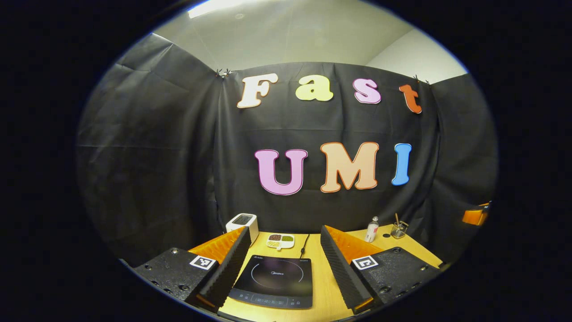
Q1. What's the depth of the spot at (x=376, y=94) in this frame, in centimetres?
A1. Approximately 70.1 cm.

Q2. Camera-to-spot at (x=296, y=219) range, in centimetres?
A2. 79.7 cm from the camera.

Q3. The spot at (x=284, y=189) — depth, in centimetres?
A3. Somewhere near 79.2 cm.

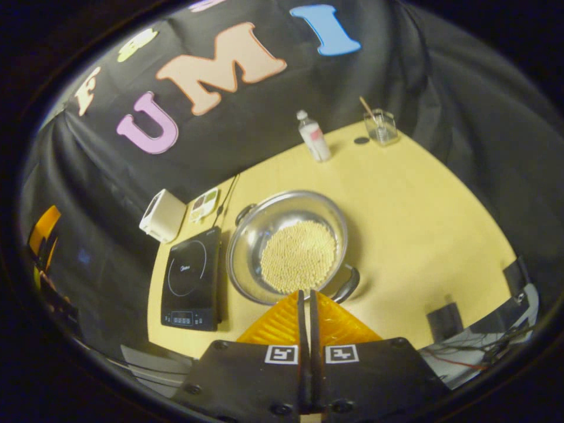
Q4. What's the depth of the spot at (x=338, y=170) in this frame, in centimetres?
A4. Approximately 52.1 cm.

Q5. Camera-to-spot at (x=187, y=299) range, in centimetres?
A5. 41.7 cm from the camera.

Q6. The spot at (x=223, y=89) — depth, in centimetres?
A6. Somewhere near 49.1 cm.

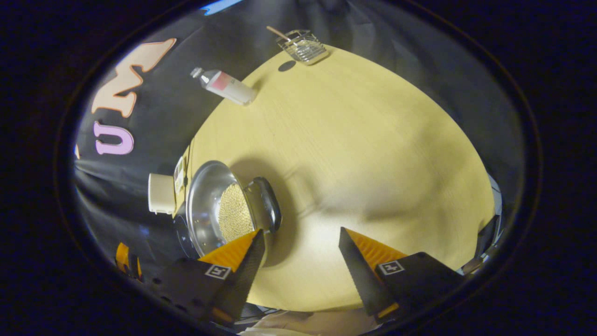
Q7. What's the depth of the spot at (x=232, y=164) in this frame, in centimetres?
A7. Approximately 33.9 cm.

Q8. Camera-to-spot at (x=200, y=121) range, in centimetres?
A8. 49.8 cm from the camera.

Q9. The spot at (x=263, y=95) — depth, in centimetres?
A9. Somewhere near 33.4 cm.

